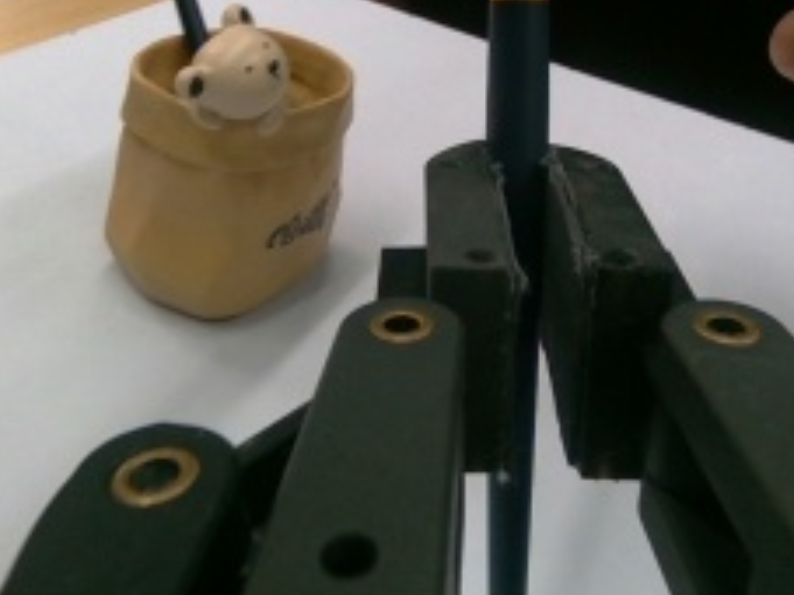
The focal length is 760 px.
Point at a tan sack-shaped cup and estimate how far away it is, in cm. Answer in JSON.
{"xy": [222, 211], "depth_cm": 23.8}
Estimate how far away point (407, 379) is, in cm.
6.6
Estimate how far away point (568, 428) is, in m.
0.085
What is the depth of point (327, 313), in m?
0.277
